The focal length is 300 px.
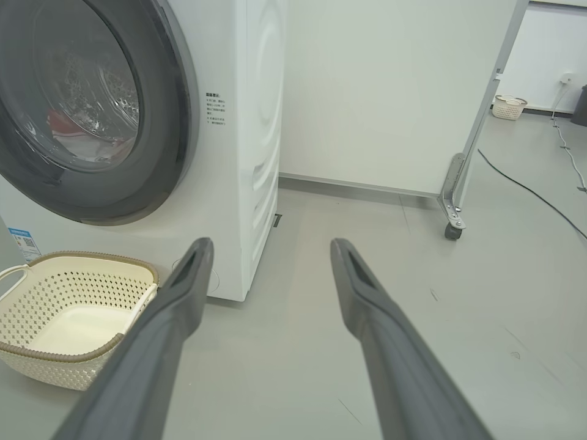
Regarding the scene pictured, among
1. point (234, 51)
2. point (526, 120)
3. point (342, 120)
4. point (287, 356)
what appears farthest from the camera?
point (526, 120)

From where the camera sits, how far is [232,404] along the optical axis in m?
0.470

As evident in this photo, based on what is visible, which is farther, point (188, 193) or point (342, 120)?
point (342, 120)

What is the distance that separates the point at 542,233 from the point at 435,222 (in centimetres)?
32.2

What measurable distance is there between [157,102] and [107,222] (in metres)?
0.242

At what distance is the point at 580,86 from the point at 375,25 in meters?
2.438

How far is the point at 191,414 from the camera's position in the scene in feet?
1.468

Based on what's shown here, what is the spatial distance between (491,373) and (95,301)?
76.2 cm

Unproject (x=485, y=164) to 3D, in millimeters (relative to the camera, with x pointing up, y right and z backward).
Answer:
(251, 862, -1460)

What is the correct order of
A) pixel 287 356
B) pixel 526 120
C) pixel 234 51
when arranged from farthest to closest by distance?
pixel 526 120 → pixel 287 356 → pixel 234 51

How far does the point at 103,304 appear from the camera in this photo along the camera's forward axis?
575 millimetres

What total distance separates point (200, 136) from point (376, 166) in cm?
70.0

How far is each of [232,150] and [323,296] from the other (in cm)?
40.0

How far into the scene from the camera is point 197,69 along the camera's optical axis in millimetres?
380

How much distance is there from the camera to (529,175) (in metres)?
1.388

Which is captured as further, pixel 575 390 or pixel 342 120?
pixel 342 120

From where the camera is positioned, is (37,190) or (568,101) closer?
(37,190)

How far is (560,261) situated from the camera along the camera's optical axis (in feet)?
2.886

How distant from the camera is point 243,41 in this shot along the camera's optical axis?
1.248ft

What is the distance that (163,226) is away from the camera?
0.523 metres

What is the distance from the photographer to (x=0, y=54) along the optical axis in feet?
1.325

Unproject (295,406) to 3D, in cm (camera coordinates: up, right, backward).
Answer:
(-29.4, 0.2, -48.1)

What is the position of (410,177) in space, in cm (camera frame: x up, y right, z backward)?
(13.5, 36.6, -100.9)
